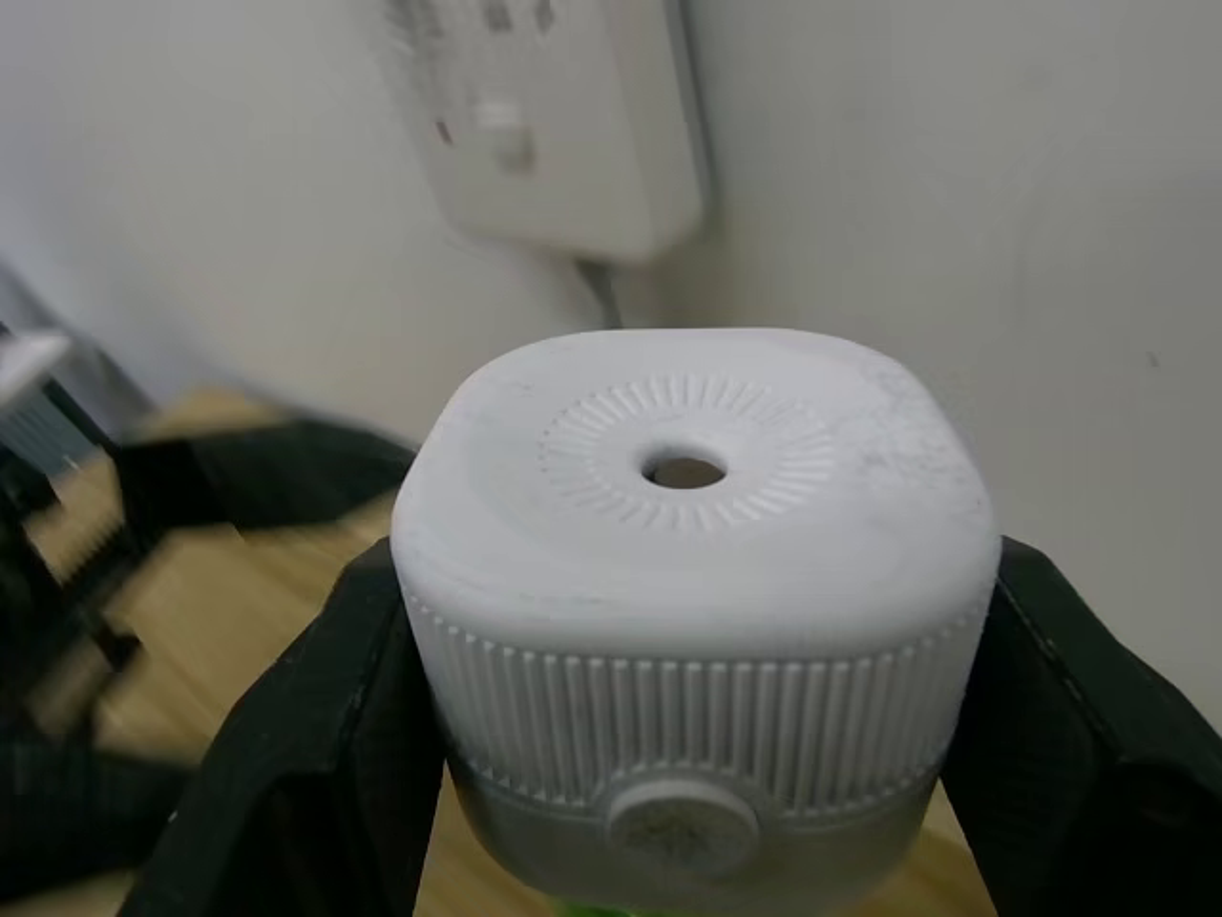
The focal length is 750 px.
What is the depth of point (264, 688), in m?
0.064
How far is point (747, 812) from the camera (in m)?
0.064
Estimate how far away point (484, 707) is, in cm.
6.5
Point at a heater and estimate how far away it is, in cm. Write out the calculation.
Pixel: (699, 514)
Edges: (409, 622), (984, 622)
Apparent size = 984 - 409 = 575 px
Physical size: about 5.0 cm
Depth = focal length * physical size / apparent size = 750 * 5.0 / 575 = 6.5 cm
